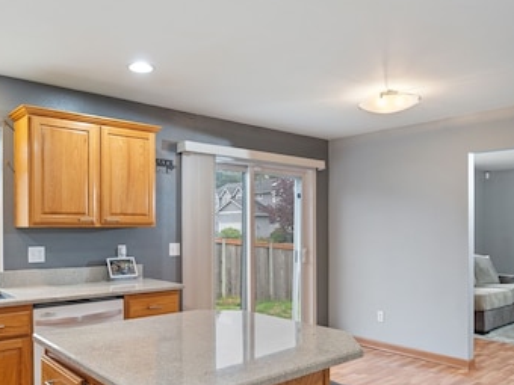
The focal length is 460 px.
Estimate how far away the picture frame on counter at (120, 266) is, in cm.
370.1
